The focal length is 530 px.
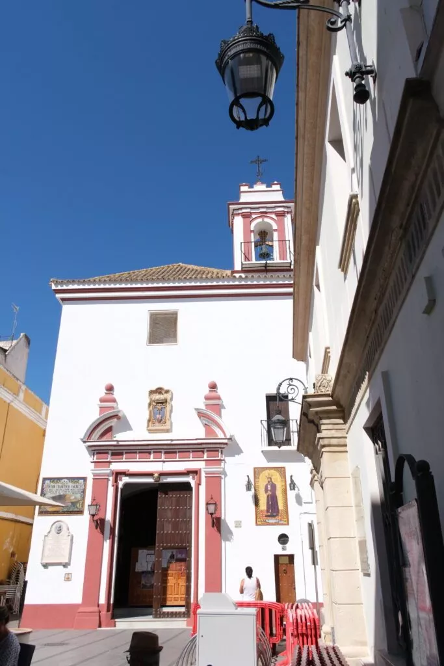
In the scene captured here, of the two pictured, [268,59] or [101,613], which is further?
[101,613]

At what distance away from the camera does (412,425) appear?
3.64 m

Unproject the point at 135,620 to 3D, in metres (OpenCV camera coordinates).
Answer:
(-2.16, 7.16, 13.35)

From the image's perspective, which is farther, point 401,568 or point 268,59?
point 268,59

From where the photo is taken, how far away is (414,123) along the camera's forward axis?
2.57 meters

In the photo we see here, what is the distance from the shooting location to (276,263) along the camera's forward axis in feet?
59.9

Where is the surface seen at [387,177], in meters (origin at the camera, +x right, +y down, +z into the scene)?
(0.91, -0.85, 2.94)

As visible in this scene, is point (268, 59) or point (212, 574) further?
point (212, 574)

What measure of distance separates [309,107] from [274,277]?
34.7ft

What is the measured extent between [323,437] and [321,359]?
2.38 m

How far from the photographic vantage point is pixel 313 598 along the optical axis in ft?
43.0

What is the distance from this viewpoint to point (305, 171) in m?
7.47

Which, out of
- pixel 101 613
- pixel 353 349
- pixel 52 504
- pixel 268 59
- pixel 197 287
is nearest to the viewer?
pixel 268 59

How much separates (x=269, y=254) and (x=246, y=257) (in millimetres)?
805

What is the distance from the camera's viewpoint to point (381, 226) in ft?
10.9

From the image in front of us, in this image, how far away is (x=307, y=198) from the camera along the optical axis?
25.7 feet

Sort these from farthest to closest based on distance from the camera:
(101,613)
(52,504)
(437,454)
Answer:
(101,613), (52,504), (437,454)

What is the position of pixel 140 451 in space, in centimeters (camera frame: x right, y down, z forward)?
(-226, 328, 1488)

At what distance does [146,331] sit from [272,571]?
25.3ft

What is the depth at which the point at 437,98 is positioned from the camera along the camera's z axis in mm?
2547

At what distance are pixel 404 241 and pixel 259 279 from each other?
13841mm

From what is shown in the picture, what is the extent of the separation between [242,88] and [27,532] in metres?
20.6

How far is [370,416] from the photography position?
521cm
